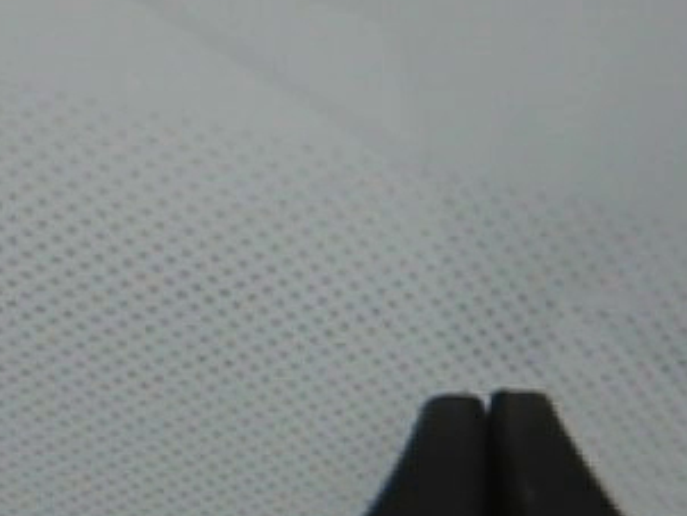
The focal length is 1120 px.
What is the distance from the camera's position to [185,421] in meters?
0.236

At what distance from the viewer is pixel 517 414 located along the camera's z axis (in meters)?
0.112

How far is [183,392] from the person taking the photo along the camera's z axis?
232 millimetres

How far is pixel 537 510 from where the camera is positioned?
0.092 m

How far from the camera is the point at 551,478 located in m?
0.097

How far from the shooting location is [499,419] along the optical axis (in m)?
0.110

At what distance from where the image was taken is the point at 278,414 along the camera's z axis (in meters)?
0.239

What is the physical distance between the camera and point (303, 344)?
0.230 metres

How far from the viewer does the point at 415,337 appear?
22.9cm
